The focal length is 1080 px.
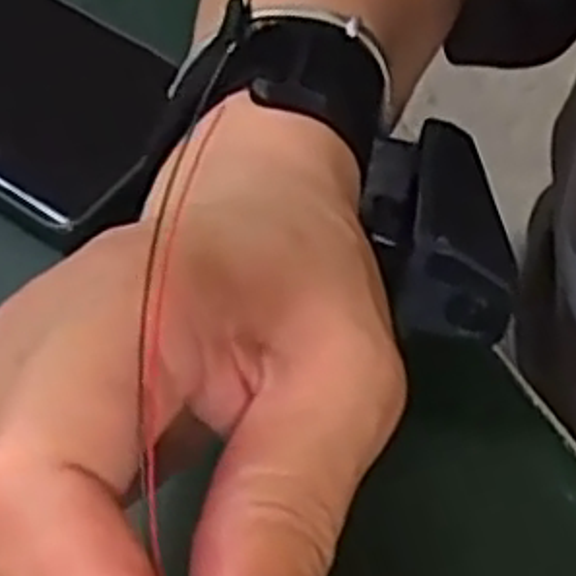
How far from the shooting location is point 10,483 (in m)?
0.135

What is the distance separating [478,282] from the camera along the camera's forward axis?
0.264 meters

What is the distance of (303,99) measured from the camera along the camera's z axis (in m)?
0.253

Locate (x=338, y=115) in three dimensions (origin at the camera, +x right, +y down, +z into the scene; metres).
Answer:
(0.011, -0.040, 0.260)

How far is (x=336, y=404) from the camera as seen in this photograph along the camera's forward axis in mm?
178

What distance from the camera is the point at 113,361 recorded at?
0.152m

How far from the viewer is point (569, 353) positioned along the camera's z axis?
1.147 feet

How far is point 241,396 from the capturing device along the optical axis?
18.1 centimetres

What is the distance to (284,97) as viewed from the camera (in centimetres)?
25.2

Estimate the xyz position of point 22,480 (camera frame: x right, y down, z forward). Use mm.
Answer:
(-34, 25, 135)

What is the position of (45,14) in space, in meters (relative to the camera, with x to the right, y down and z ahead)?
(-0.082, -0.092, 0.361)

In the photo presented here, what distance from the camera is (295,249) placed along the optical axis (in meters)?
0.195
